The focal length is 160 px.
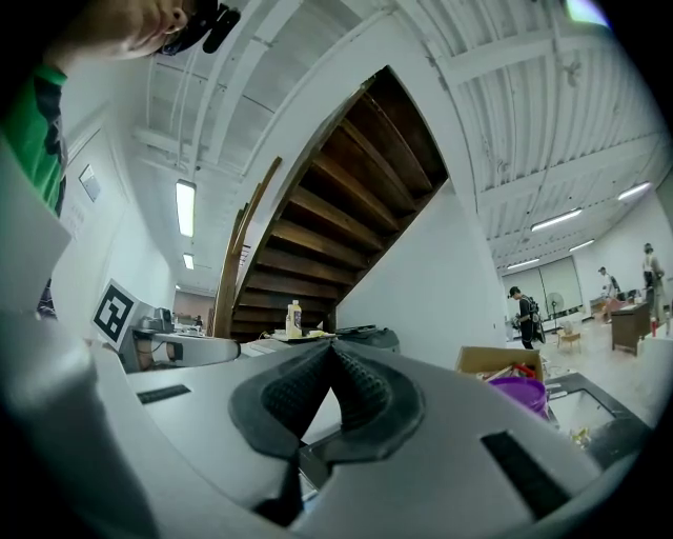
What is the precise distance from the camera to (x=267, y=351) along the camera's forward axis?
0.651 m

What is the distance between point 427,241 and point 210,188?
255.6 centimetres

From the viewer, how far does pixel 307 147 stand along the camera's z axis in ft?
2.892

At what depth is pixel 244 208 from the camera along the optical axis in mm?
1653

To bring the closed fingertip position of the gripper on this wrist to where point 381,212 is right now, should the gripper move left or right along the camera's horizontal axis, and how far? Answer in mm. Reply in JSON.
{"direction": "right", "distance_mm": 436}

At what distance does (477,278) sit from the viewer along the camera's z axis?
1127mm

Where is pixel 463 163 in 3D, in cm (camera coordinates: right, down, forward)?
(115.5, -91.2, 105.0)

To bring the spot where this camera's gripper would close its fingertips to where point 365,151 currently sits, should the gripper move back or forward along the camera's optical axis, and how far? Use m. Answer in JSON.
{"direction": "forward", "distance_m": 0.848}

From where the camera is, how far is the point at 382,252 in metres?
1.784

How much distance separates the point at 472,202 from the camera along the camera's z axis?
4.887ft

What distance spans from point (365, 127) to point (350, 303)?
70.93 inches

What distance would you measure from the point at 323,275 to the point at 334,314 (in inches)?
29.58

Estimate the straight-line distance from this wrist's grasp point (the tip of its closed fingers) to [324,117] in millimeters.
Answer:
1254

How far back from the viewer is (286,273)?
160.4 cm

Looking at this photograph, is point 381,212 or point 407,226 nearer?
point 381,212

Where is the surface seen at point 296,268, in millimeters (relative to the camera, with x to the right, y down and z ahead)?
(-356, 35, 1441)

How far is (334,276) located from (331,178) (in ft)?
3.412

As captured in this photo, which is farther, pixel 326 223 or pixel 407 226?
pixel 407 226

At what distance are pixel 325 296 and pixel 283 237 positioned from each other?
1010 millimetres

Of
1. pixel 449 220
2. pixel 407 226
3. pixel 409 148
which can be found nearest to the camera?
pixel 409 148

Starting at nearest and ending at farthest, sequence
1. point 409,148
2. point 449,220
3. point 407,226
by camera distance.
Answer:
point 409,148
point 449,220
point 407,226

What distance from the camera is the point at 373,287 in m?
1.795

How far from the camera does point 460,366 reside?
2.556ft

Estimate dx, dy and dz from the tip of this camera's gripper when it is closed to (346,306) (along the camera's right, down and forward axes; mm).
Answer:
(159, 484, 1897)

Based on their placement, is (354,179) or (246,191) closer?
(354,179)

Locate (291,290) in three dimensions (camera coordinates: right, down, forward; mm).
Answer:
(-449, 261, 1622)

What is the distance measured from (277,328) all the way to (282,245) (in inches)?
48.05
